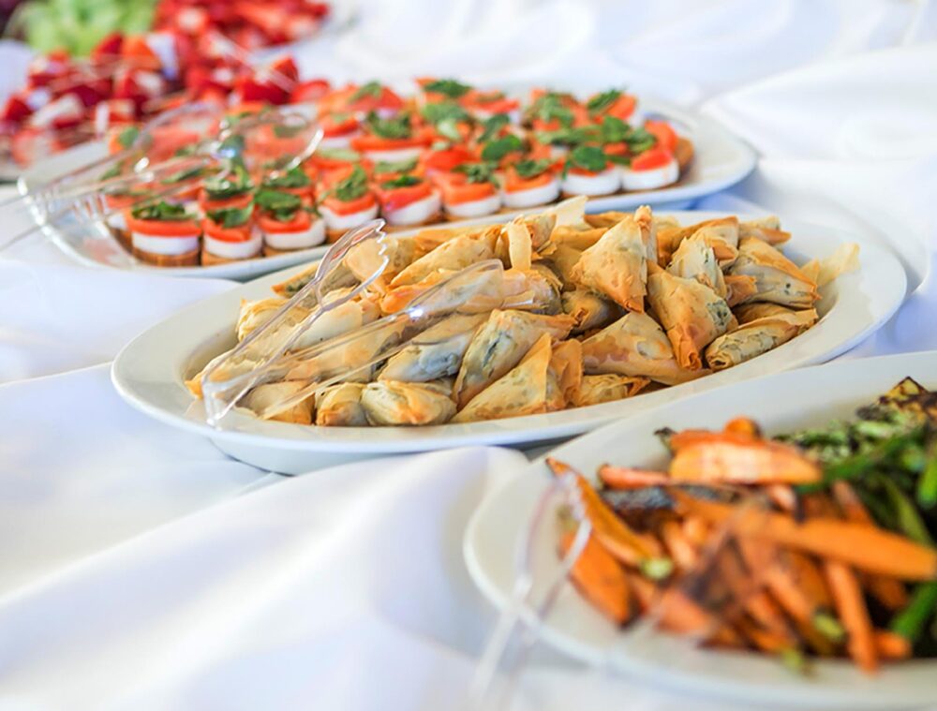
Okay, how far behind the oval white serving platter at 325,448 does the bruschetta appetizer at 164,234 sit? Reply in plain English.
About 35.0 centimeters further away.

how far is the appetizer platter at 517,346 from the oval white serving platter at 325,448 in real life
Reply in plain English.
They're about 11.5 centimeters apart.

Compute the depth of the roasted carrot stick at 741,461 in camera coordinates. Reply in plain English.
I'd estimate 65.2 centimeters.

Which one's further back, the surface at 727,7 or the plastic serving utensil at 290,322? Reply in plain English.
The surface at 727,7, by depth.

